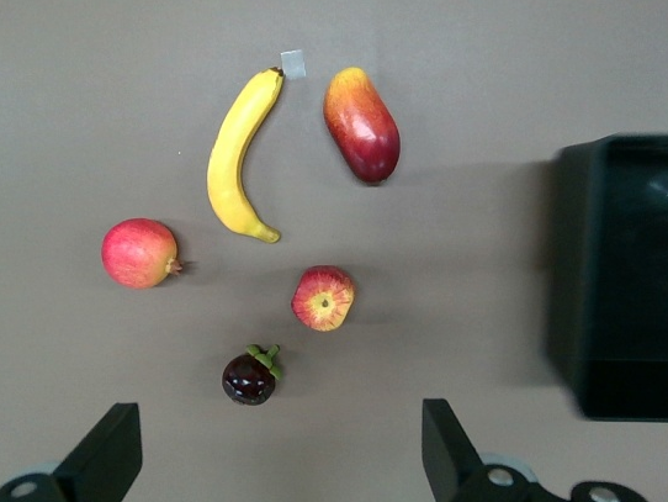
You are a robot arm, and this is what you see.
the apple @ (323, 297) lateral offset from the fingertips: right 1.9 cm
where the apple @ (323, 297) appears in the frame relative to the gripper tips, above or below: above
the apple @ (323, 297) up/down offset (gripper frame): down 3.8 cm
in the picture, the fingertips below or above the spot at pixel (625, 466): above
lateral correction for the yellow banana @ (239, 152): left
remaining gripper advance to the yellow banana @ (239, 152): 35.9 cm
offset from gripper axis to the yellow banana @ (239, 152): left 7.0 cm, up 11.5 cm
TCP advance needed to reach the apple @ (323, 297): 33.8 cm
